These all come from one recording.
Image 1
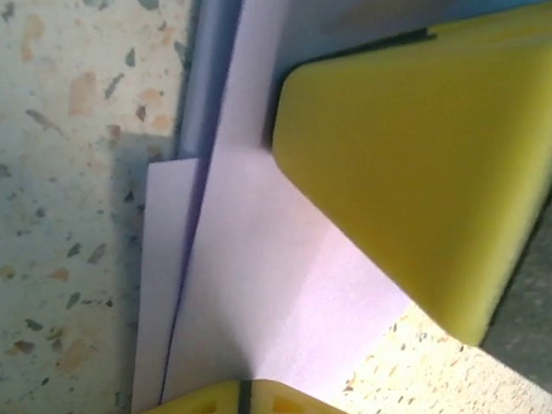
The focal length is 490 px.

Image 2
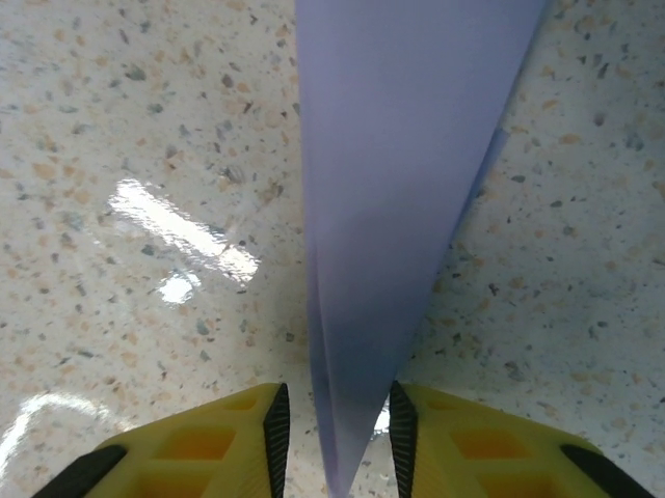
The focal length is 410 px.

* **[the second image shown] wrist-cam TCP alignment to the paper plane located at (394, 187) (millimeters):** right: 12 and up: 46
